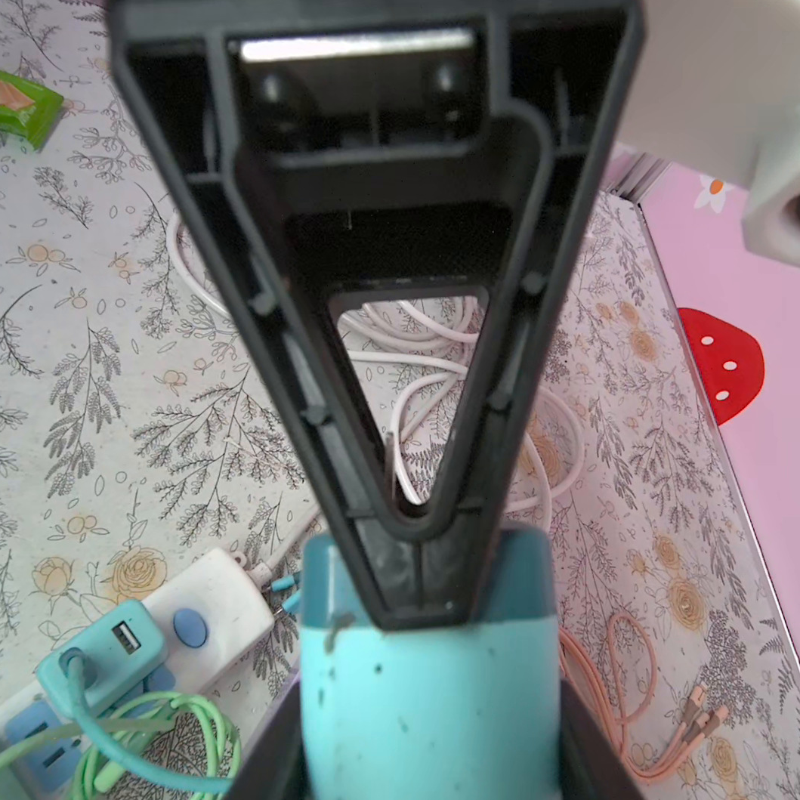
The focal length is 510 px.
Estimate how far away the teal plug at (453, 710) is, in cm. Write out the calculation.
True size ≈ 4.0 cm
Edges: (301, 716), (559, 706)
Apparent size = sqrt((559 - 301)^2 + (716 - 706)^2) = 258 px
Distance from the camera = focal length * true size / apparent size = 510 * 4.0 / 258 = 7.9 cm
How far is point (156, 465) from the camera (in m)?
0.310
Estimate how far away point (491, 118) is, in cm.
6.3
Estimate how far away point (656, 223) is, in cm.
70.4
